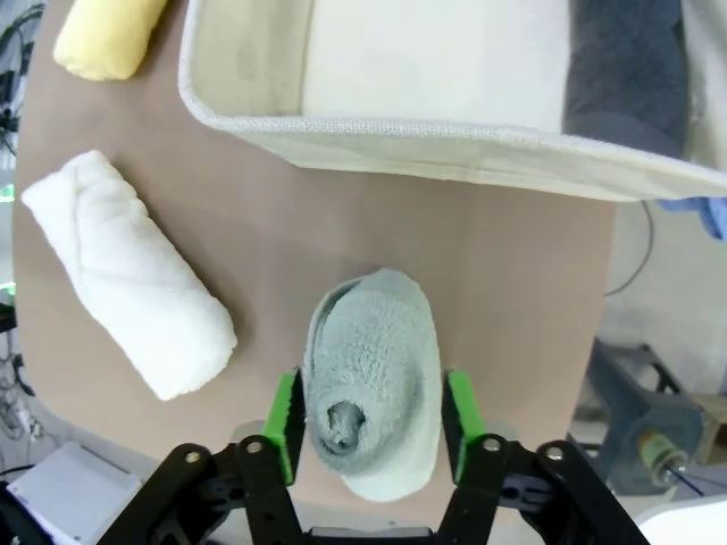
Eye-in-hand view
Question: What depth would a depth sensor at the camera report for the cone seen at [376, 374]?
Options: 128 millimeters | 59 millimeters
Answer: 128 millimeters

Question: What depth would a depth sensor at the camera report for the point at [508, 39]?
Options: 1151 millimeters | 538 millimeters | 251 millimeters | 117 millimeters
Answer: 251 millimeters

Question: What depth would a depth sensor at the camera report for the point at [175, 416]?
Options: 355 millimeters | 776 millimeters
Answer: 355 millimeters

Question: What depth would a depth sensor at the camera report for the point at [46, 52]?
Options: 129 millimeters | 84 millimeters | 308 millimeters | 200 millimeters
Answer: 308 millimeters

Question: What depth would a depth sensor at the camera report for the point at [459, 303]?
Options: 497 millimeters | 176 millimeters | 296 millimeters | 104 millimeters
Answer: 296 millimeters

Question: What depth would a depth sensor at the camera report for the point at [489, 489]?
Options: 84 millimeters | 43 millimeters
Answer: 84 millimeters

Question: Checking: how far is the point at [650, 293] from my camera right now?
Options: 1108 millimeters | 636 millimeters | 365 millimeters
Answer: 1108 millimeters

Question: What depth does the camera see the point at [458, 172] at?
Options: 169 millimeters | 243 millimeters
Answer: 243 millimeters

